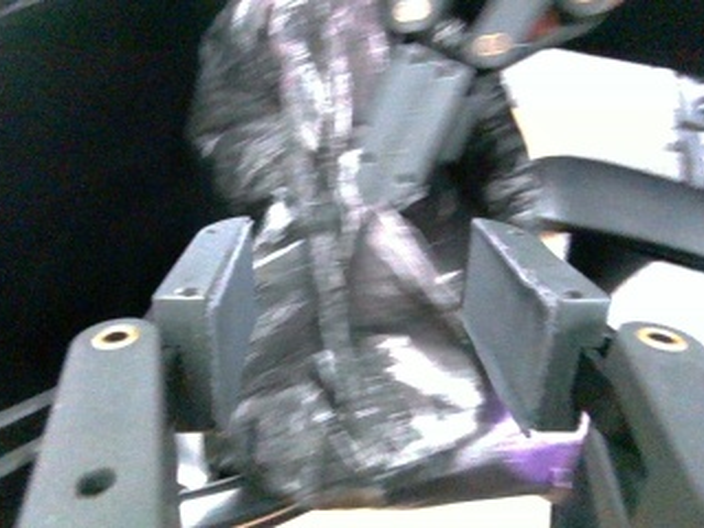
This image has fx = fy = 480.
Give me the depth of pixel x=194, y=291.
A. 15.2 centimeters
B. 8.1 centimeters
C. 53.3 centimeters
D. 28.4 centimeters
B
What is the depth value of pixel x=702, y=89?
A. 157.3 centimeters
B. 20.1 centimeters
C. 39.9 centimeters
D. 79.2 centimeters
A
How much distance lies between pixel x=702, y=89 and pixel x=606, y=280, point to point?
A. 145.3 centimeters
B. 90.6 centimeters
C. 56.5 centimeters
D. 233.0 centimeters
A
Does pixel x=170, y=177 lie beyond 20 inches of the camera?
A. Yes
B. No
B
